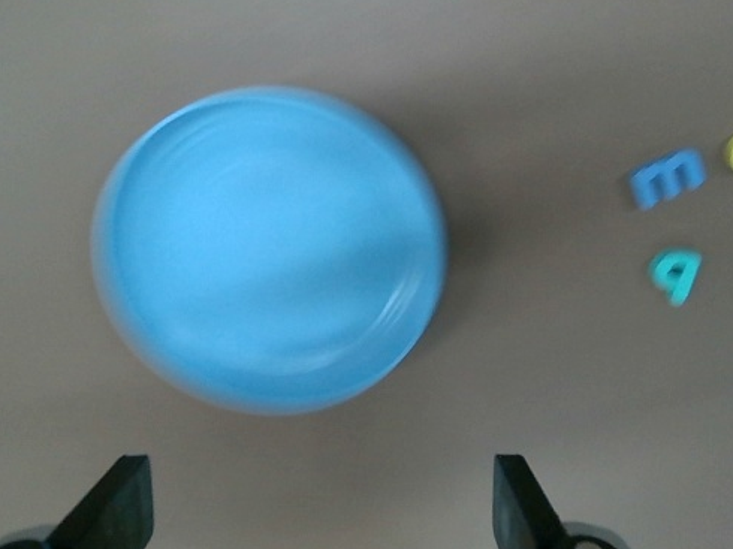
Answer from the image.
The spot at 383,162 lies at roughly 32.0 cm from the camera.
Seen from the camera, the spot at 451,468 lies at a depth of 42.1 cm.
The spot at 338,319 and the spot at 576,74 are 20.0 cm apart.
